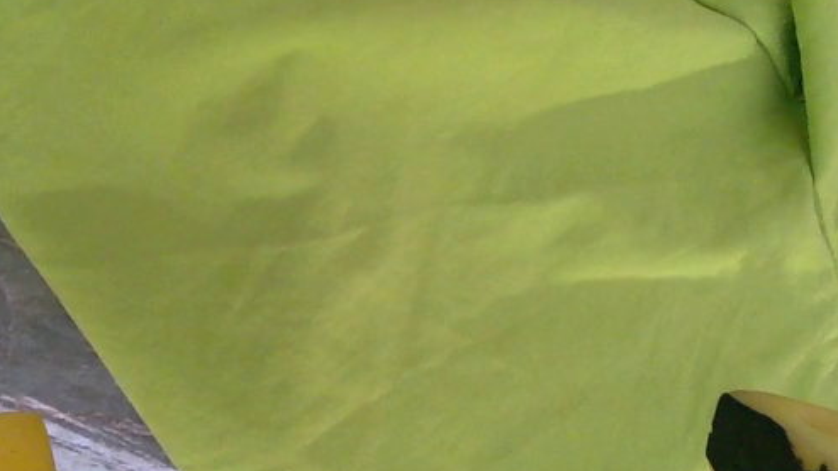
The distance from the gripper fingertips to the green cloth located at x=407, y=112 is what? 11.0 centimeters
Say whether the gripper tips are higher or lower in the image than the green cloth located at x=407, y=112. lower
